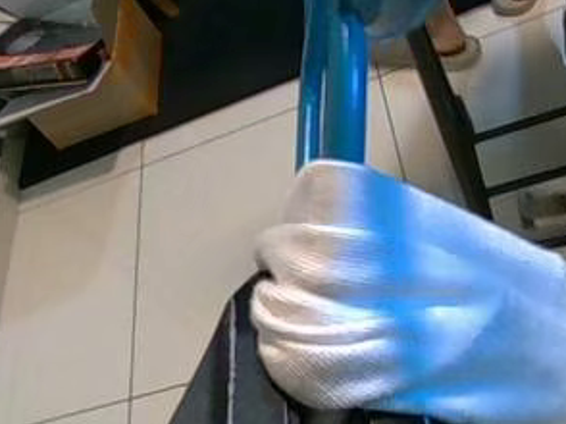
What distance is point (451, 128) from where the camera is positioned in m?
0.832

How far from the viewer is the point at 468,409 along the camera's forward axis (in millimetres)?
80

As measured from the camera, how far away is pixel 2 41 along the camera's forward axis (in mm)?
1481

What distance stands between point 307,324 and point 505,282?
25 millimetres

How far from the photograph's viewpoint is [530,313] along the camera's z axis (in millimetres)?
87

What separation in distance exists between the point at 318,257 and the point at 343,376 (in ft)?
0.038

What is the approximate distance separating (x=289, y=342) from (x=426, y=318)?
0.56 inches

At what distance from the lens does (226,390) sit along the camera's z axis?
0.077 meters

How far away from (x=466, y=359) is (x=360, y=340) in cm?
1.3

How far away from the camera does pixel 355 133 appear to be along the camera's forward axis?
0.089 m

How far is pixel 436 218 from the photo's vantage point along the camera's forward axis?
83 mm

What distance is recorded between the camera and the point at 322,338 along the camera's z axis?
2.91 inches

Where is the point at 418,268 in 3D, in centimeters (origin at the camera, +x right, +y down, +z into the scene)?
(1.3, 0.6, 7.9)

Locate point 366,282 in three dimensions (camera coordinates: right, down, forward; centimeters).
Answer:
(0.8, 0.7, 7.6)

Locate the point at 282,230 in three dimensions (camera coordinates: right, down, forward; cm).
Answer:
(0.0, 0.2, 8.1)

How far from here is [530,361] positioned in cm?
8.5
